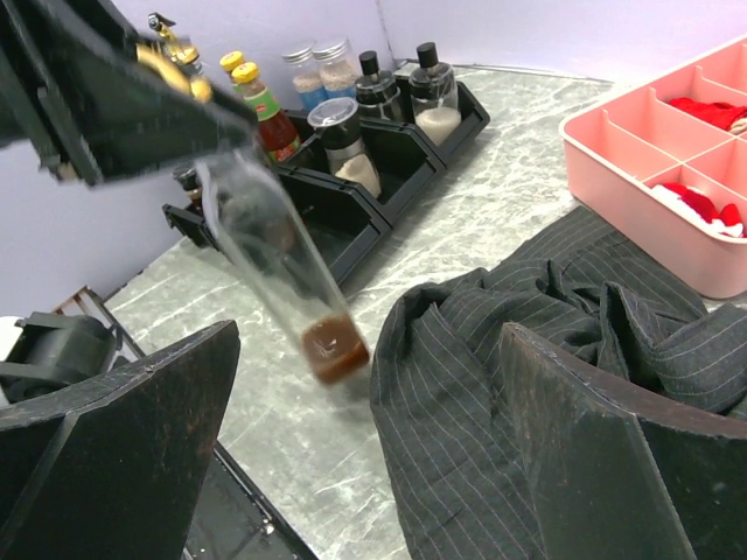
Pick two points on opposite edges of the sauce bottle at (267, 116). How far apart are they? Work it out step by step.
Actual span ≈ 12.7 cm
Edge pixels: (242, 65), (288, 156)
Span in the image = √((288 - 242)² + (156 - 65)²) = 102 px
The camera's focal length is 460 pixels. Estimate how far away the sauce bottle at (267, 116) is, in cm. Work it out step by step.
Depth = focal length × actual span / span in the image = 460 × 12.7 / 102 = 57.3 cm
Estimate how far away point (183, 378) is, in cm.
11.2
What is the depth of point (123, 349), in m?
0.58
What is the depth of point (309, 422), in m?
0.43
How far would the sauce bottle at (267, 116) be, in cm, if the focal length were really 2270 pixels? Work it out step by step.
Depth = focal length × actual span / span in the image = 2270 × 12.7 / 102 = 282.6 cm
